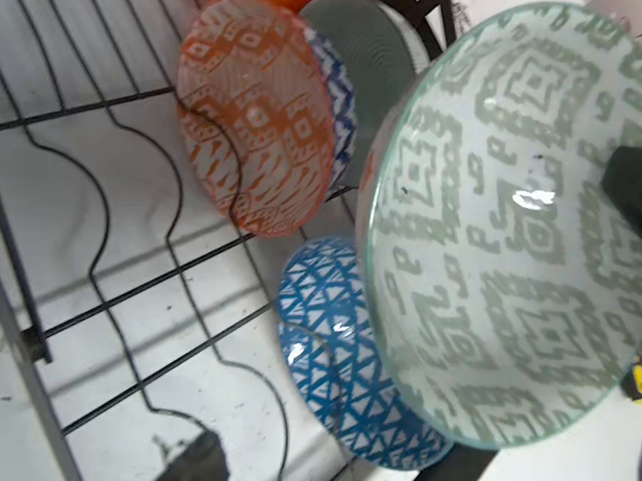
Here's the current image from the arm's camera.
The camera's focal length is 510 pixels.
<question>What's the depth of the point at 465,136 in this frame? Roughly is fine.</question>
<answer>17 cm</answer>
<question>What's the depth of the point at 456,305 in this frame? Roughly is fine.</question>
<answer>18 cm</answer>
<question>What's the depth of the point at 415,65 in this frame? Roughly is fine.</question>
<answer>26 cm</answer>
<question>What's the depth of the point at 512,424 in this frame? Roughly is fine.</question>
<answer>15 cm</answer>
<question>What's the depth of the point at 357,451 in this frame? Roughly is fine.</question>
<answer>29 cm</answer>
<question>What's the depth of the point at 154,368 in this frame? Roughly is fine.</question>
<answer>29 cm</answer>
